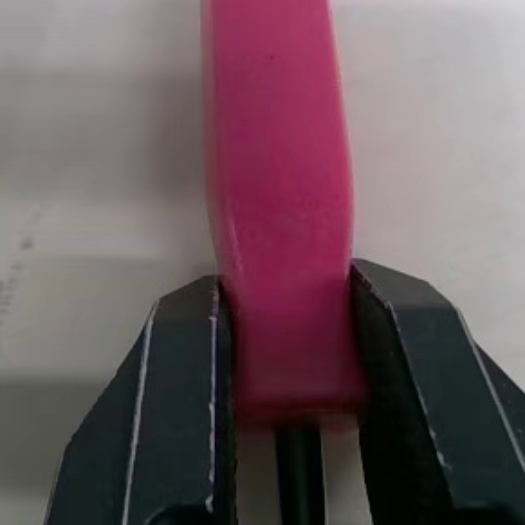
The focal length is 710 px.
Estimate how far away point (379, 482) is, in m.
0.08
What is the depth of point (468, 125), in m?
0.12
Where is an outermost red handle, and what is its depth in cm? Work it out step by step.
Pixel: (278, 179)
Endpoints: (207, 161), (347, 151)
Size in the image = √((347 - 207)² + (161 - 151)²) = 140 px
Actual size ≈ 1.9 cm
Depth = focal length · actual size / size in the image = 710 · 1.9 / 140 = 9.6 cm
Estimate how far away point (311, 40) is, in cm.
10.4
